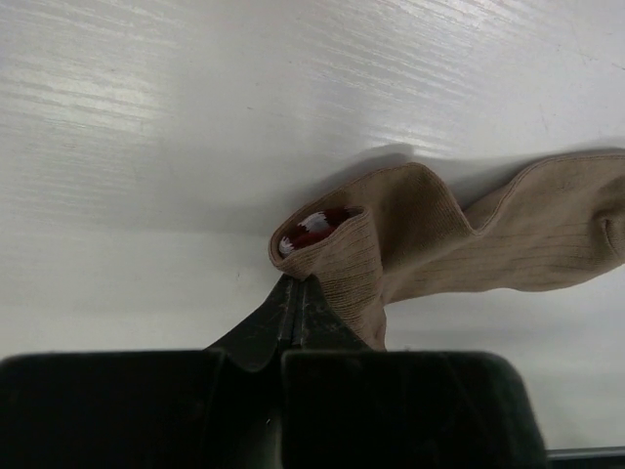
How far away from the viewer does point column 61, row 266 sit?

6 in from the camera.

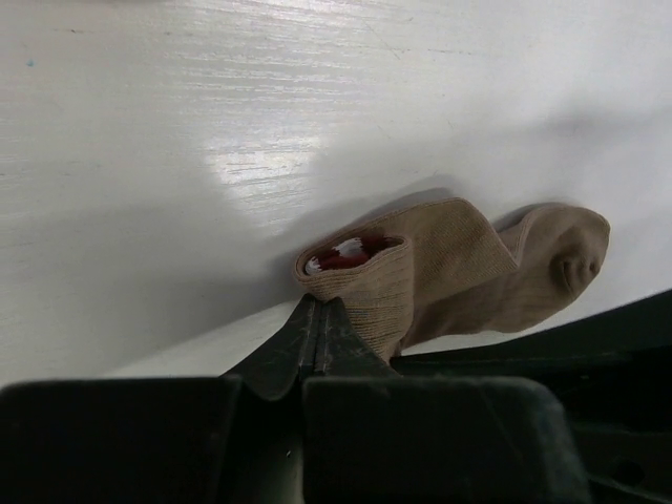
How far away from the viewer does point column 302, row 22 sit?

4 in from the camera.

